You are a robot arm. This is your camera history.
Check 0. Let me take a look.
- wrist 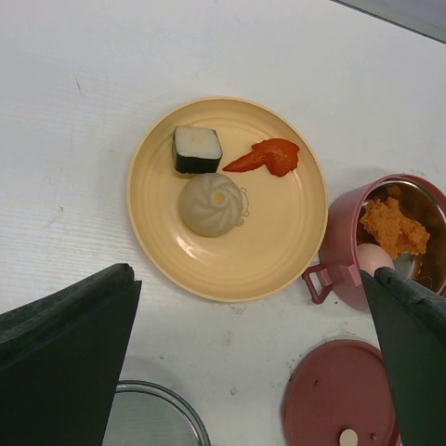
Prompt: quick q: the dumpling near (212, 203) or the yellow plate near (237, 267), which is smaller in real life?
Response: the dumpling

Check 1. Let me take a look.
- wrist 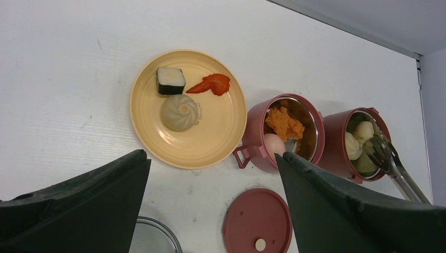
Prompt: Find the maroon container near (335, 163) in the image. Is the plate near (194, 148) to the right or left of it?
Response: left

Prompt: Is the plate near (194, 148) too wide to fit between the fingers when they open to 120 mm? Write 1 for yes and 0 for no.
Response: 1

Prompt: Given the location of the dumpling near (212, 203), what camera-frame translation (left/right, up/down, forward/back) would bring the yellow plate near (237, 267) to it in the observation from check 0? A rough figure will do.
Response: left by 20 mm / up by 60 mm / back by 36 mm

